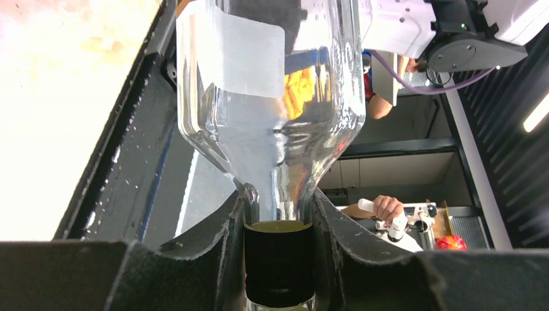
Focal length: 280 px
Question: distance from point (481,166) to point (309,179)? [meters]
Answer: 4.841 m.

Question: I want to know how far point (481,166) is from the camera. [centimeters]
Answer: 398.4 cm.

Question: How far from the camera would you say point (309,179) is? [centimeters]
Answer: 10.9 cm.

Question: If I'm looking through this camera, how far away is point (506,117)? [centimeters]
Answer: 358.2 cm.

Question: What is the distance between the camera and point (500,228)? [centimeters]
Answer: 359.0 cm.

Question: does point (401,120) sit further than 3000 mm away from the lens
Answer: Yep.

